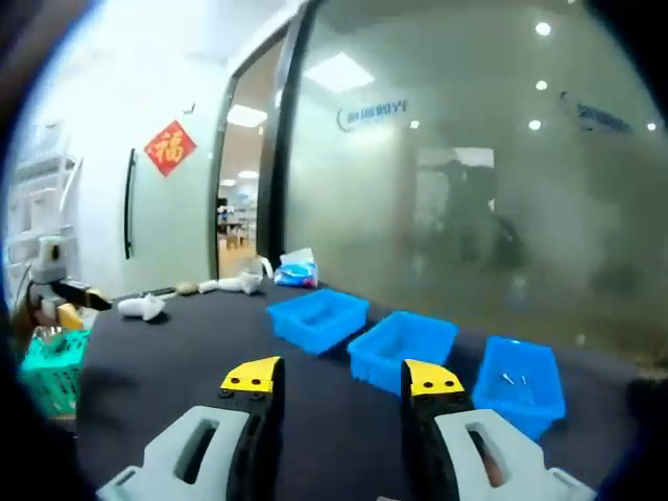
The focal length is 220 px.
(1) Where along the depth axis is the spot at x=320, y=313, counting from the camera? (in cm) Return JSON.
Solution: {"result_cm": 46.3}
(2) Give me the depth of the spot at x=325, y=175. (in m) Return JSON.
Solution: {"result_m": 0.674}
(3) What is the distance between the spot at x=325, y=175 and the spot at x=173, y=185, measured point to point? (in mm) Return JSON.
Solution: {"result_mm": 1300}
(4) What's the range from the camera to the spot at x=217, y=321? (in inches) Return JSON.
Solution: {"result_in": 15.3}
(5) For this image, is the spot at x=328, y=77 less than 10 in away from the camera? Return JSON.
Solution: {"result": false}
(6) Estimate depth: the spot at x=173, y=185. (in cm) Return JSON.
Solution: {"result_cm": 118.4}
